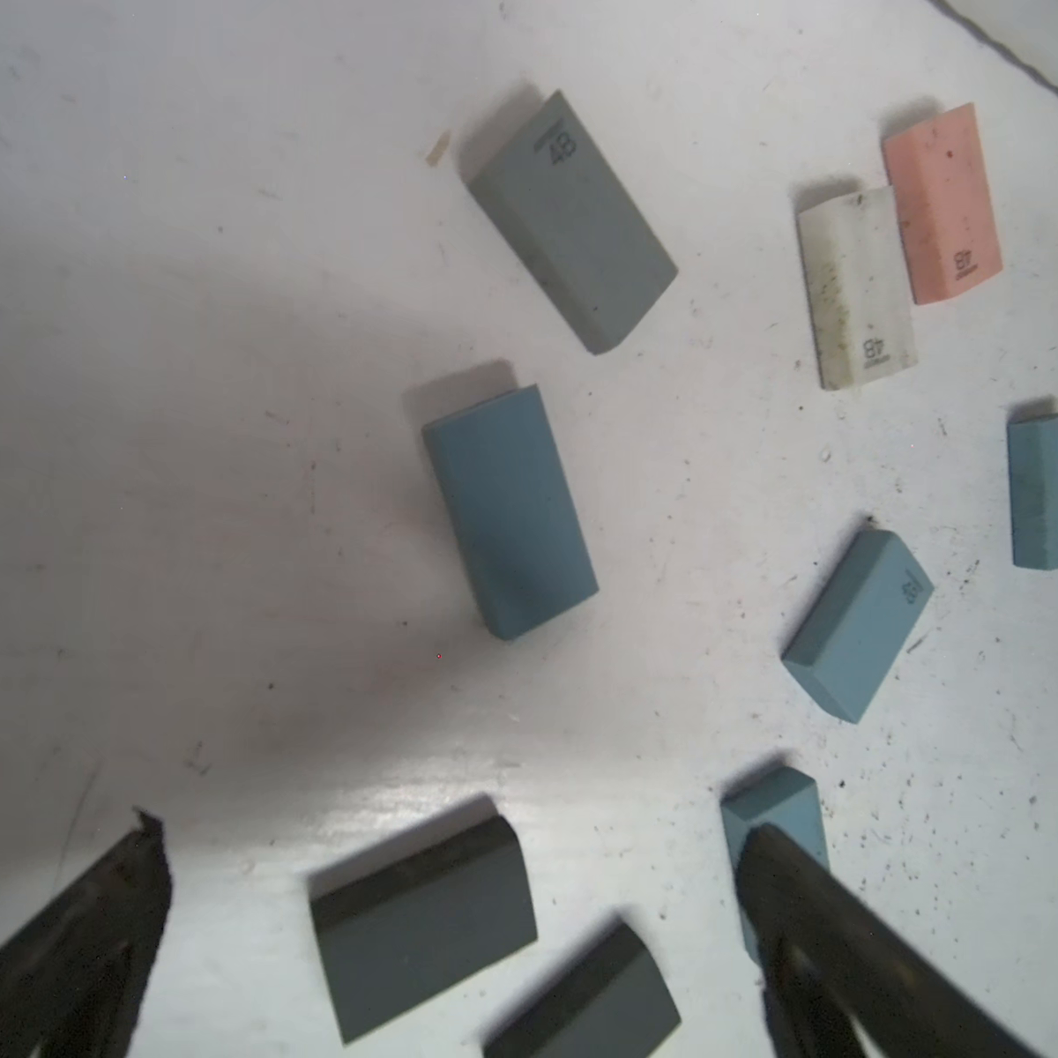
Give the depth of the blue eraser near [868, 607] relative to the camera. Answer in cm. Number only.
15.8

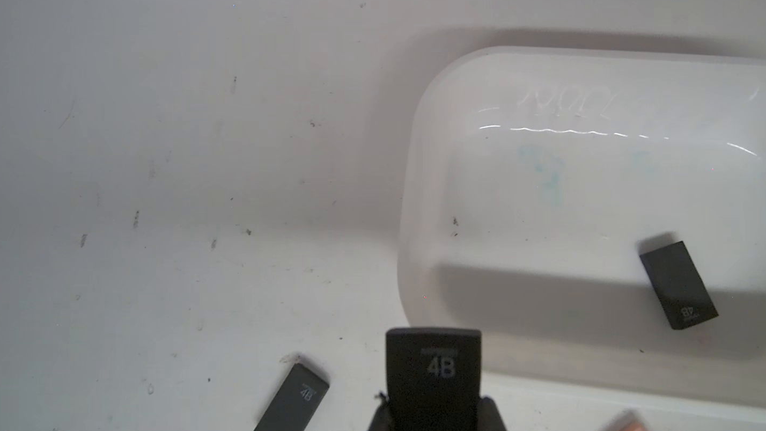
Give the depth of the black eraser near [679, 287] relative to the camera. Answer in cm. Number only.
21.5

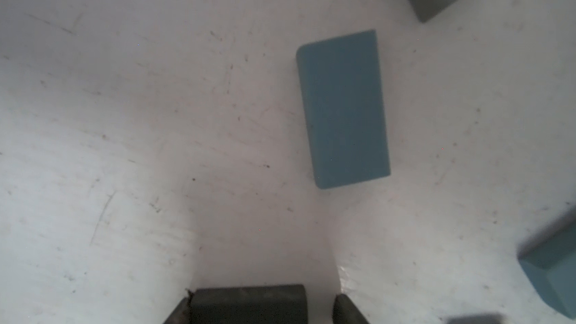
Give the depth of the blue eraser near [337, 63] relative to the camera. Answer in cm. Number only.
7.1

